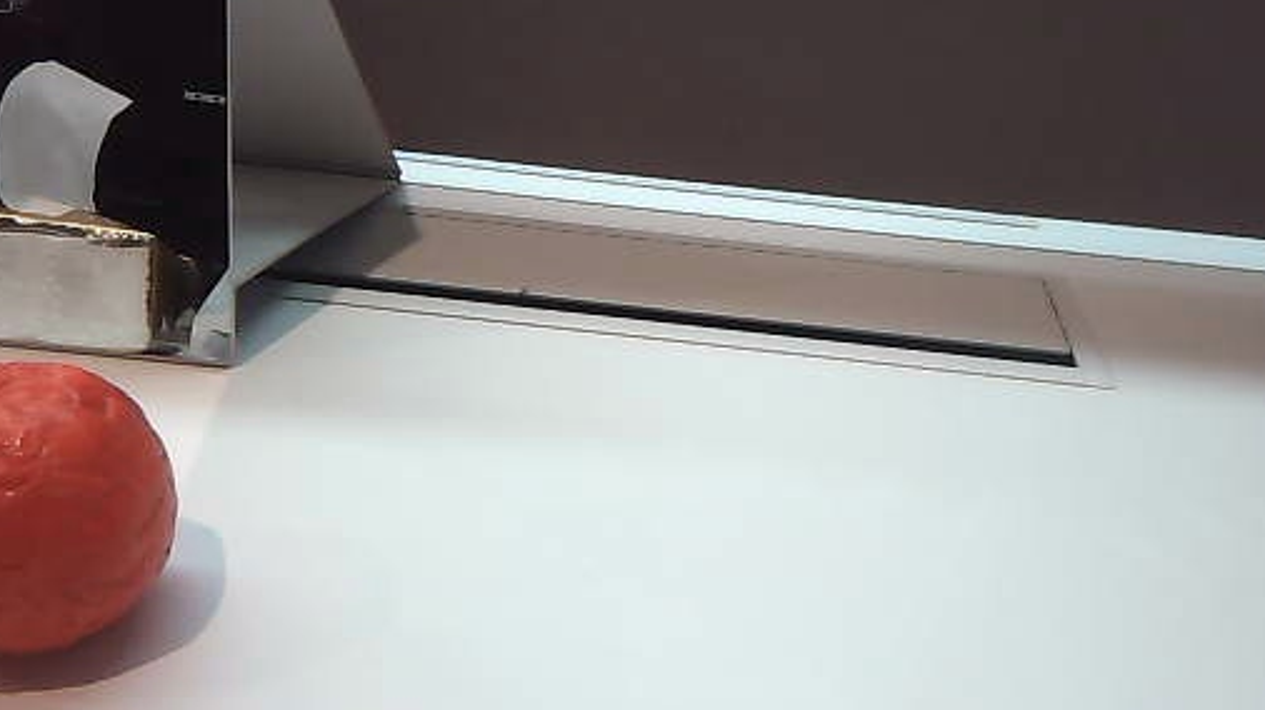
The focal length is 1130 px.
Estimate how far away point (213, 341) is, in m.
0.44
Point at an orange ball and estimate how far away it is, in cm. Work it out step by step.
Pixel: (38, 478)
Endpoints: (40, 363), (40, 651)
Span in pixels = 651 - 363 = 288 px
Physical span ≈ 7.2 cm
Distance from the camera = focal length * physical span / span in pixels = 1130 * 7.2 / 288 = 28.2 cm
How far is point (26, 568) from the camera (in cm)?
27.3
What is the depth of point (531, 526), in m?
0.37
